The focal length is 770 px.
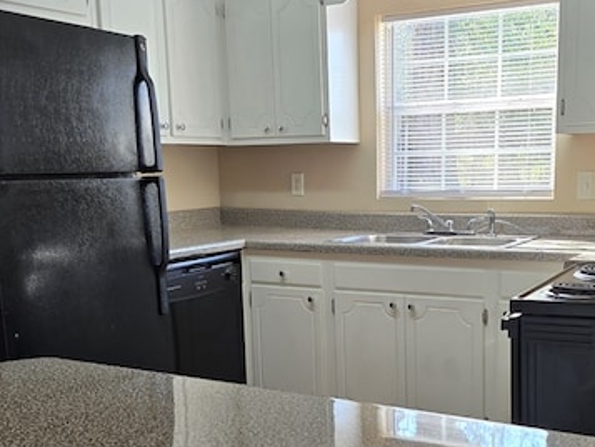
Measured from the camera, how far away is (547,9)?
3.45m

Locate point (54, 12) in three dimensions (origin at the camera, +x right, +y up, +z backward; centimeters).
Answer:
(-94, 81, -315)

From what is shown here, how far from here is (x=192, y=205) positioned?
167 inches

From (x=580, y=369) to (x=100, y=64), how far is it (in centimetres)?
183

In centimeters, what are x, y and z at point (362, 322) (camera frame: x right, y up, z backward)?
(28, -42, -325)

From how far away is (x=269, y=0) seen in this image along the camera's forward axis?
380 cm

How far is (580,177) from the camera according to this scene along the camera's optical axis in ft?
11.0

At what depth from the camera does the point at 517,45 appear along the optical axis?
354 cm

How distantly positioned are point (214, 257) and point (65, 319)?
3.27 ft

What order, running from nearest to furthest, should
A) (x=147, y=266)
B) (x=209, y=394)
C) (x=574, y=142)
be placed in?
(x=209, y=394) < (x=147, y=266) < (x=574, y=142)

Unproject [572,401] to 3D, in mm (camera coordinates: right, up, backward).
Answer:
(688, -443, -1866)

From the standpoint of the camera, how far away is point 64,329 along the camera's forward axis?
2.53 meters

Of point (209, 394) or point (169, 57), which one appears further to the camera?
point (169, 57)

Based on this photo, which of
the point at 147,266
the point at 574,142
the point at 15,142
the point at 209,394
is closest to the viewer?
the point at 209,394

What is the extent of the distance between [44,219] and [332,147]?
6.10 ft

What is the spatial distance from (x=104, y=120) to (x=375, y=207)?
64.2 inches

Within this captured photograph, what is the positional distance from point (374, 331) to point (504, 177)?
3.31 feet

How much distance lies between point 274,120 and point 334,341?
1.16m

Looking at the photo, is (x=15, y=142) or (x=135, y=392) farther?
(x=15, y=142)

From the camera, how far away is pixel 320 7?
143 inches

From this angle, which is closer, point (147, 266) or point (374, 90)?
point (147, 266)

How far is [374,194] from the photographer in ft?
12.9

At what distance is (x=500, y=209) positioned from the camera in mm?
3580
